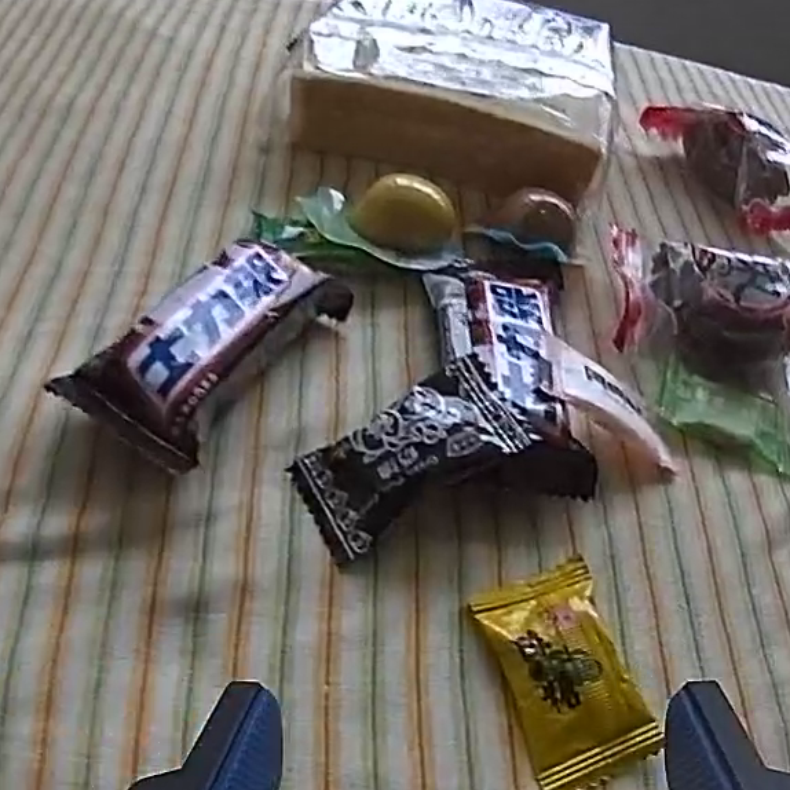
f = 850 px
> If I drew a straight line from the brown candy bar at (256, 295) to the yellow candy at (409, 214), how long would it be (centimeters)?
5.9 cm
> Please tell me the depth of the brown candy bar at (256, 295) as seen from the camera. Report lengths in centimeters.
19.5 cm
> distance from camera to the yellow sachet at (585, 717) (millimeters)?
165 mm
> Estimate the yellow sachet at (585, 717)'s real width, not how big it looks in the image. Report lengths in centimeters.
2.4 cm
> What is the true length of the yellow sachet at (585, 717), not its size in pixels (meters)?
0.045 m
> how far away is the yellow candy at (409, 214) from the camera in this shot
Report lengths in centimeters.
23.2 cm
